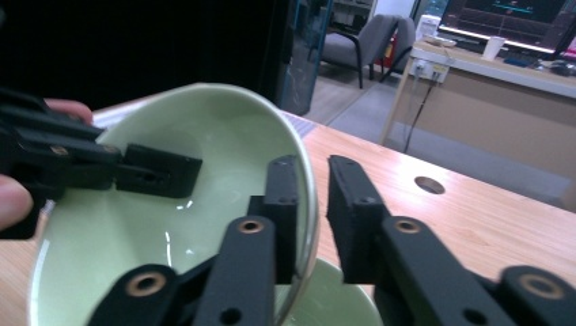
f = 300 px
Input: Between the bowl at x=204, y=224 and the point at x=575, y=107, what's closest to the camera? Use a full sentence.
Output: Of the bowl at x=204, y=224 and the point at x=575, y=107, the lower depth value goes to the bowl at x=204, y=224.
Input: is the camera less than 2 feet away from the point at x=531, y=76
True or false?
Output: false
Input: What's the depth to the point at x=124, y=63? A rough figure will do. Use a full sentence.
Output: Looking through the camera, the point at x=124, y=63 is about 4 feet away.
Input: What depth does the camera see the point at x=526, y=94 at? A rough figure will do. Tell me briefly.
Output: The depth of the point at x=526, y=94 is 4 feet.
Input: Give me the range from the camera to the point at x=374, y=112. A rough figure will do. Tell me briefly.
Output: The depth at the point at x=374, y=112 is 9 feet.
Input: Which is nearer to us in this shot, the point at x=549, y=127 or the point at x=319, y=109? Use a full sentence.
Output: When the point at x=549, y=127 and the point at x=319, y=109 are compared by distance to the camera, the closer is the point at x=549, y=127.
